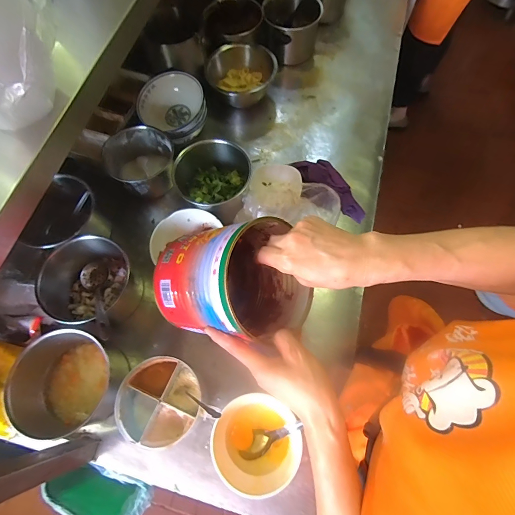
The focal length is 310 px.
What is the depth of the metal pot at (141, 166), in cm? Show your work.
Opposite edges: (144, 125), (144, 197)
Physical span ≈ 16.5 cm
Span in pixels = 197 − 125 = 72 px
Depth = focal length × physical span ÷ span in pixels = 310 × 16.5 ÷ 72 = 71.0 cm
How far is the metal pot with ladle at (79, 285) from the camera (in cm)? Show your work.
Opposite edges: (40, 269), (137, 305)
Physical span ≈ 19.4 cm
Span in pixels = √((137 − 40)² + (305 − 269)²) = 103 px
Depth = focal length × physical span ÷ span in pixels = 310 × 19.4 ÷ 103 = 58.4 cm
